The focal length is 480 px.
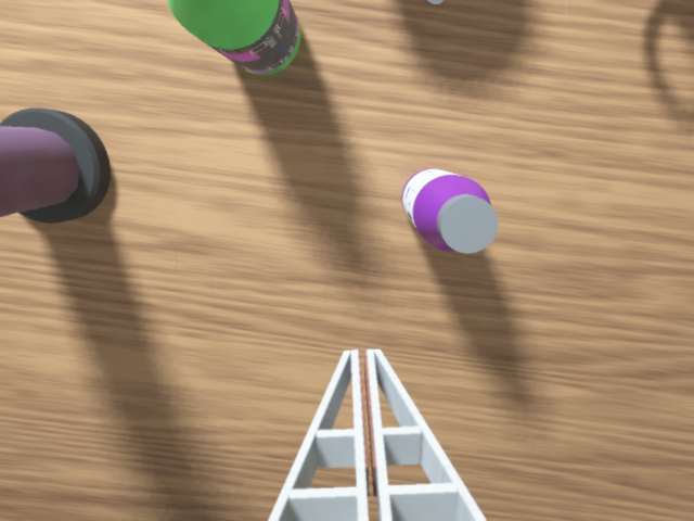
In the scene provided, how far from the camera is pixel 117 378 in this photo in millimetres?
441

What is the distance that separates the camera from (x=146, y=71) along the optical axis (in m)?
0.380

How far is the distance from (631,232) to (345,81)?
0.264 metres

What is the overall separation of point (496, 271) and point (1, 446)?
1.604ft

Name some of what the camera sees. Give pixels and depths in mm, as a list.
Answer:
- bottle (453, 216): 252 mm

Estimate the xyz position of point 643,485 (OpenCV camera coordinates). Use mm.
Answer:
(277, 210, 451)

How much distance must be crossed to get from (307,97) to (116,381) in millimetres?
306

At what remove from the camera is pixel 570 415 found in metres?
0.436

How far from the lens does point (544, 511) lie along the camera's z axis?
460 mm

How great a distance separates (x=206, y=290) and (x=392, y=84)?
231mm

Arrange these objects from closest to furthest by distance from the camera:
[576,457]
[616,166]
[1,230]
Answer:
[616,166]
[1,230]
[576,457]

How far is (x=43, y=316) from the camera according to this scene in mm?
429

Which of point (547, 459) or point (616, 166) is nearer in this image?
point (616, 166)

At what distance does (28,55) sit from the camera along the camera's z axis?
1.246ft

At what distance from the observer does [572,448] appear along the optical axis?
17.48 inches

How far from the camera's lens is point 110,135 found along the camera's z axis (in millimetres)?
392

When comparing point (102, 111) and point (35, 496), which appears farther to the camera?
point (35, 496)

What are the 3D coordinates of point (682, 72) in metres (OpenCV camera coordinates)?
(0.257, -0.144, 0.369)
